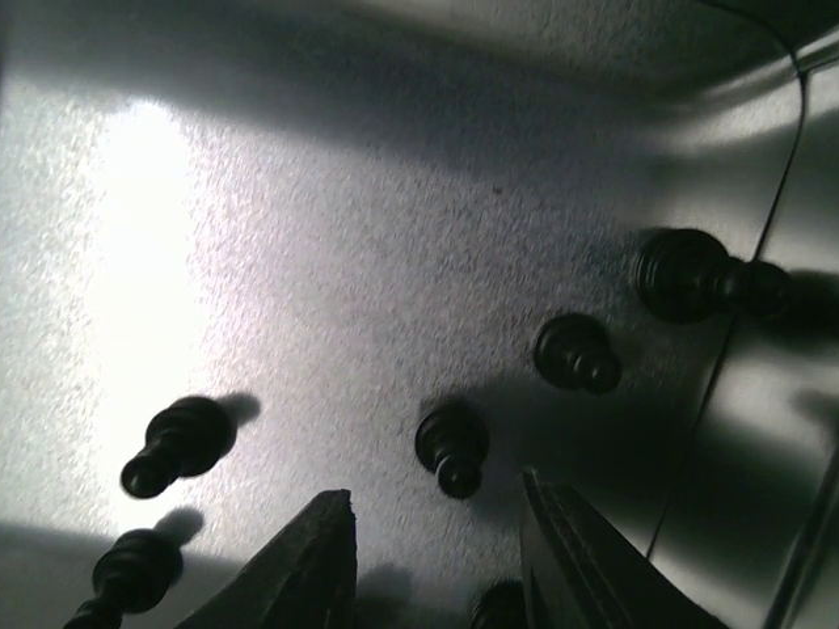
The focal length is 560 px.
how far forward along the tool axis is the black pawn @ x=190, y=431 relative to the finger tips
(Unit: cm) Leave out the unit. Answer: 1.8
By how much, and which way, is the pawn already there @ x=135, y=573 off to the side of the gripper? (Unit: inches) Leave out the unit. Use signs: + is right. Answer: -2.5
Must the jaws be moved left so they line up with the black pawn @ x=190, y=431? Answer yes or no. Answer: yes
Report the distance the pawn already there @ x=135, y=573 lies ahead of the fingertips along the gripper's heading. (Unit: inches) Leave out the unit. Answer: 0.3
